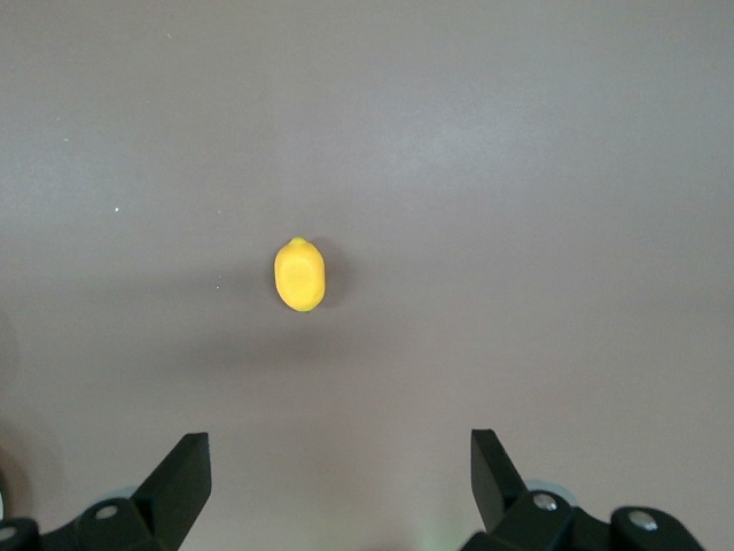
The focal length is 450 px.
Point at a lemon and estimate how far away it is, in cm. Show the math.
Pixel: (299, 261)
Edges: (299, 237), (299, 310)
Size in the image = 310 - 237 = 73 px
Physical size: about 8.8 cm
Depth = focal length * physical size / size in the image = 450 * 8.8 / 73 = 54.2 cm
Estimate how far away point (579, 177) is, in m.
0.549
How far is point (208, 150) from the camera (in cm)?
54.7
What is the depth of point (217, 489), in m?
0.633
